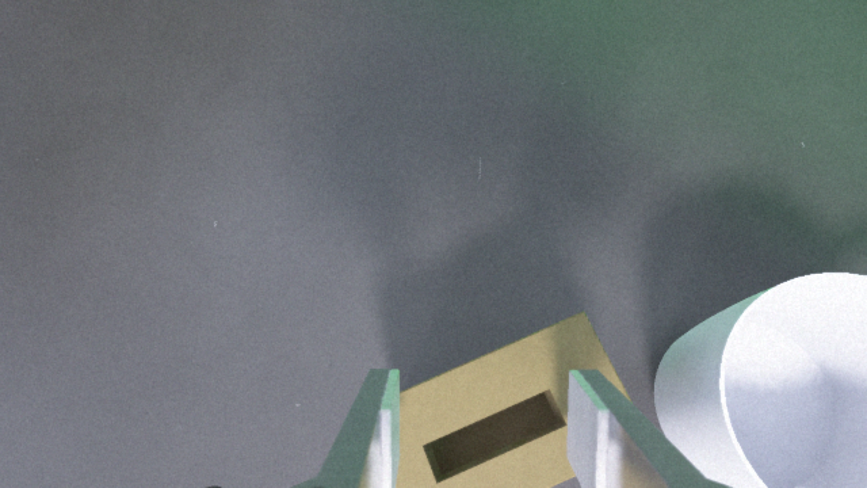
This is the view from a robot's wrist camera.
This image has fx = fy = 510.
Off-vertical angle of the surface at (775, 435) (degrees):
90°
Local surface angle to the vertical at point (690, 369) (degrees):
2°
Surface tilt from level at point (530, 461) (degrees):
0°
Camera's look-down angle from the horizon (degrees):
72°
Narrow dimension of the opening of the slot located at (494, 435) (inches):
0.4 inches
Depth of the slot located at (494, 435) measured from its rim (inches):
0.7 inches
